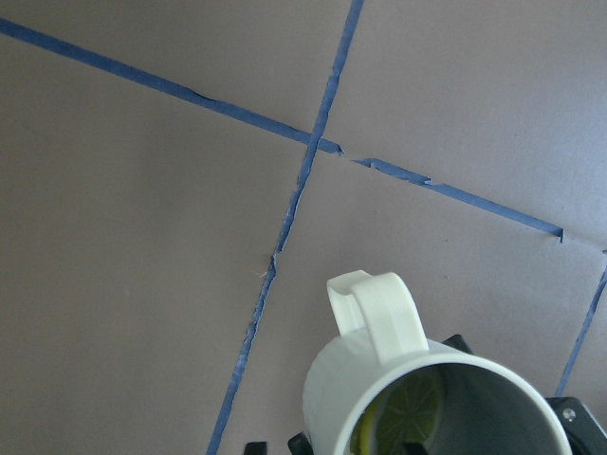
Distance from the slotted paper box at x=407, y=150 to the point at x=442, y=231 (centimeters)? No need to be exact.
not visible
How long would a straight line from the point at x=499, y=58 to the point at x=127, y=261 be (centimeters)? No need to be exact.
39
What is the depth value of the point at x=50, y=209 (centimeters)? No need to be exact.
34
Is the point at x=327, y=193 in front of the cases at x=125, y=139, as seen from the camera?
cases not visible
